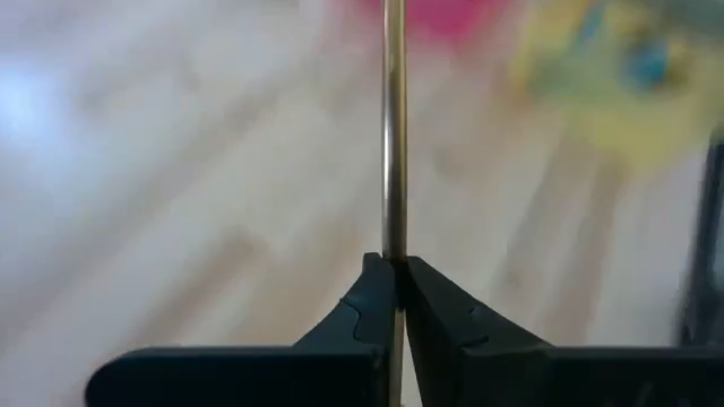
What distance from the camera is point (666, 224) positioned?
311 mm

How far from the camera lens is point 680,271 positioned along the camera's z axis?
0.962ft

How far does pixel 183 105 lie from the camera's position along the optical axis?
0.28 metres

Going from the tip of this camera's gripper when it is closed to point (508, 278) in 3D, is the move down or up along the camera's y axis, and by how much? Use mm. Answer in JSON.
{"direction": "down", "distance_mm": 33}

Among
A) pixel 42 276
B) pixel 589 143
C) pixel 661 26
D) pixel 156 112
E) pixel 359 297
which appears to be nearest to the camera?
pixel 359 297

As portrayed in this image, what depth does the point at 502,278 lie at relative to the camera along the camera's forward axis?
0.876ft

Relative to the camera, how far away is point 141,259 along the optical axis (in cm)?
23.3

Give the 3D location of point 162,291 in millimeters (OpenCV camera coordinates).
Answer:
(-127, 52, 227)

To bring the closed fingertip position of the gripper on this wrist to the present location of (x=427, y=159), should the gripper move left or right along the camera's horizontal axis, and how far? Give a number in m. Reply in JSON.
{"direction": "right", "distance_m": 0.040}

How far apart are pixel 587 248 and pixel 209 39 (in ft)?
1.19

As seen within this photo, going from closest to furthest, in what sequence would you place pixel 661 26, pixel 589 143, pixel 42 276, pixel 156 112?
pixel 42 276 → pixel 156 112 → pixel 589 143 → pixel 661 26

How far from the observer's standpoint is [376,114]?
31.2 centimetres

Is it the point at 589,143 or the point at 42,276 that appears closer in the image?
the point at 42,276

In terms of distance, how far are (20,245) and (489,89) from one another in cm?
37.7

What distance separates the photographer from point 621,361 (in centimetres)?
3.5

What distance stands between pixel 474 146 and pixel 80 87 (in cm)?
31.6

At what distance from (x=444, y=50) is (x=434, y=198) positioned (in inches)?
6.52

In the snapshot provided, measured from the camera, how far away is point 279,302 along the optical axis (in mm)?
236

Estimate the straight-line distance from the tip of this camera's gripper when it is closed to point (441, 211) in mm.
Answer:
180

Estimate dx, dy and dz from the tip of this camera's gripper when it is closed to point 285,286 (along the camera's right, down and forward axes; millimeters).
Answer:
(-62, 33, 131)

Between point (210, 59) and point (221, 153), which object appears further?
point (210, 59)

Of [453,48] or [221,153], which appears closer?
[221,153]

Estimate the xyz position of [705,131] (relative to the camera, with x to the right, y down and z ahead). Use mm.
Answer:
(344, -76, 367)

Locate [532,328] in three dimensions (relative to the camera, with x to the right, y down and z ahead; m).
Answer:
(0.117, 0.085, 0.255)

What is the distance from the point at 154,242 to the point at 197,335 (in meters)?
0.07

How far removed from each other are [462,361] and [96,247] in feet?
0.84

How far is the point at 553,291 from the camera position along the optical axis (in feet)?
0.88
